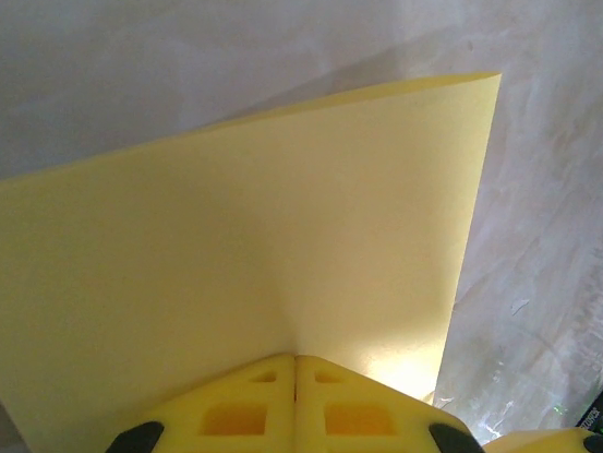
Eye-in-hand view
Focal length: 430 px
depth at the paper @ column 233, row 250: 71 mm
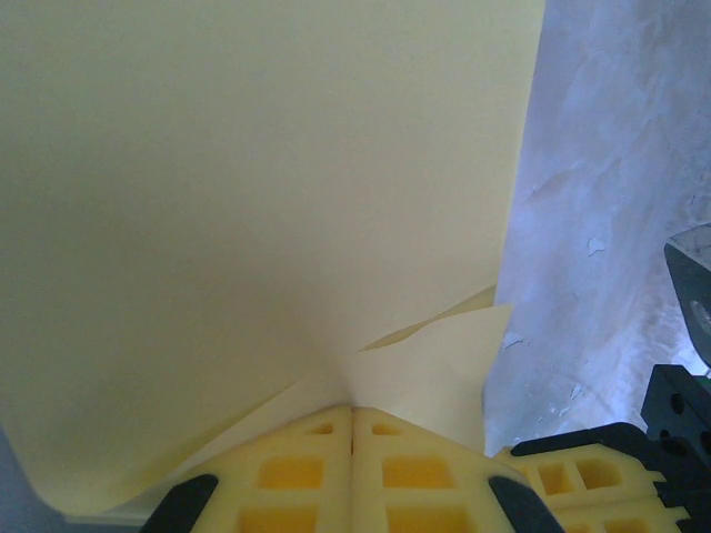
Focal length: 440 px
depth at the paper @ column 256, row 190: 64 mm
